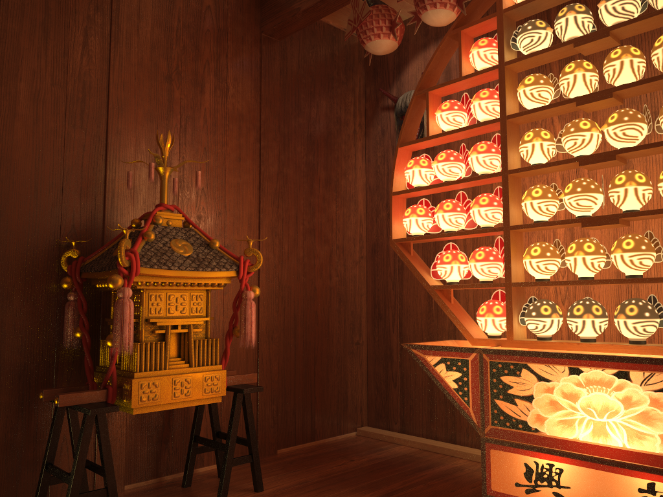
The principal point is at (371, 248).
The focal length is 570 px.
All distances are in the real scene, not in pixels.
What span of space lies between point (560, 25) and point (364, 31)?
808 mm

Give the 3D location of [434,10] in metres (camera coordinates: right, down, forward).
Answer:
(0.24, -0.93, 2.23)

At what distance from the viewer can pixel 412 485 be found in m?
2.49

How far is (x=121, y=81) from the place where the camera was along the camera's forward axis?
2582 mm

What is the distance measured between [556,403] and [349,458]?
1368 mm

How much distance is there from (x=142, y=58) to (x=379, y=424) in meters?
2.40

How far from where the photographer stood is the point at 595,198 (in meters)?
2.02

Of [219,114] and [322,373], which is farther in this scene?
[322,373]

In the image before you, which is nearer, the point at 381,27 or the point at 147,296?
the point at 147,296

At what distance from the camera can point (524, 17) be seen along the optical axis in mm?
2338

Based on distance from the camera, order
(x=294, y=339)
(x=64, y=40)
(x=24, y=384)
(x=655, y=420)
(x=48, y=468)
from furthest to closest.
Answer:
(x=294, y=339) > (x=64, y=40) > (x=24, y=384) > (x=48, y=468) > (x=655, y=420)

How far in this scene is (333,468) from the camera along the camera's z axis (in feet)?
9.02

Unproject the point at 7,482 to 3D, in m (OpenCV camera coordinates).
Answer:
(-1.38, 0.88, 2.16)

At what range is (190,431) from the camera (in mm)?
2706

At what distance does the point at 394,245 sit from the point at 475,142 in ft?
2.86

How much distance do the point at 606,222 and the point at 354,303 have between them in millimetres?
1868

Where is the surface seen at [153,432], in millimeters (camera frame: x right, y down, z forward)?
(-984, 830, 2578)

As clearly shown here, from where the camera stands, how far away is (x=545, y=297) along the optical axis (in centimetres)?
277

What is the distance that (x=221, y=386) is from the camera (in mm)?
2282

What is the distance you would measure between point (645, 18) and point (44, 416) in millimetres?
2662

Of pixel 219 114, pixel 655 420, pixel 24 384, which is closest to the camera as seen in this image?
pixel 655 420

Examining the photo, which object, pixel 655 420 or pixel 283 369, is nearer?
pixel 655 420

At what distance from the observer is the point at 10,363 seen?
220 cm
